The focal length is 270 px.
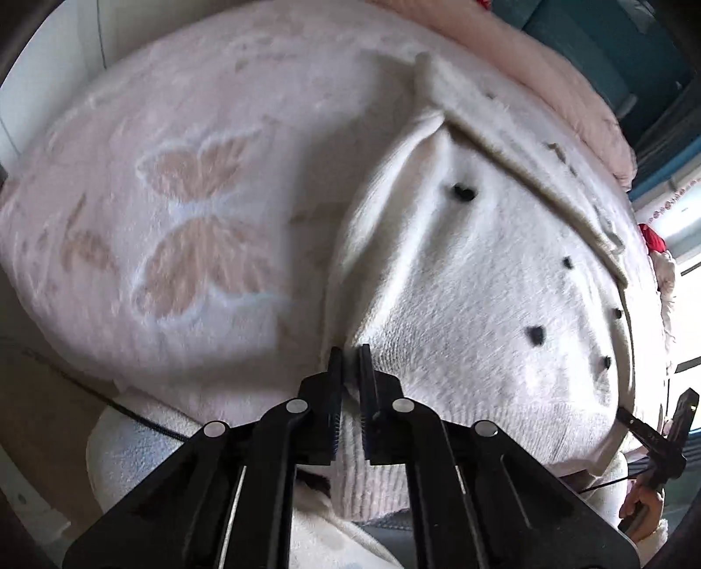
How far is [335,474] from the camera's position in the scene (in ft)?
0.318

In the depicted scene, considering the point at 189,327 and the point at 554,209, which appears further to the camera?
the point at 554,209

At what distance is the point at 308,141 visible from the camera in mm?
140

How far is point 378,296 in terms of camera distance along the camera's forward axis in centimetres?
12.7

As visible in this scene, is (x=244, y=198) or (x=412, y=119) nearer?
(x=244, y=198)

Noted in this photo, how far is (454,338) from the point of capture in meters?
0.139

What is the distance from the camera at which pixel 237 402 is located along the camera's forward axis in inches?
3.76

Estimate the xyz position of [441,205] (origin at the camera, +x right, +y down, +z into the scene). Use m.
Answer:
(0.065, -0.056, 0.175)

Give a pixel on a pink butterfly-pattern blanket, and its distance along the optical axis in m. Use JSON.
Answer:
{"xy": [193, 227], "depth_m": 0.102}

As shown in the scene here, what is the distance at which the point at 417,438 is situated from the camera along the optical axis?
6.3 cm

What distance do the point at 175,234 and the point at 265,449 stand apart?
0.304ft

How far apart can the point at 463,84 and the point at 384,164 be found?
271mm

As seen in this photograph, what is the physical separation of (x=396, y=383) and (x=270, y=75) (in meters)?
0.223

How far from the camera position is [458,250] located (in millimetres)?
162

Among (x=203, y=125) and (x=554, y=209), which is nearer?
(x=203, y=125)

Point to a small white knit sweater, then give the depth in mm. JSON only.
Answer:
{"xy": [472, 279], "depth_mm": 159}

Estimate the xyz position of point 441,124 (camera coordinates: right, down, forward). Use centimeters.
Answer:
(8.5, -15.1, 20.6)

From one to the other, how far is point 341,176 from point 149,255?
0.344 feet

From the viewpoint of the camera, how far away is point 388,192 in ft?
0.476
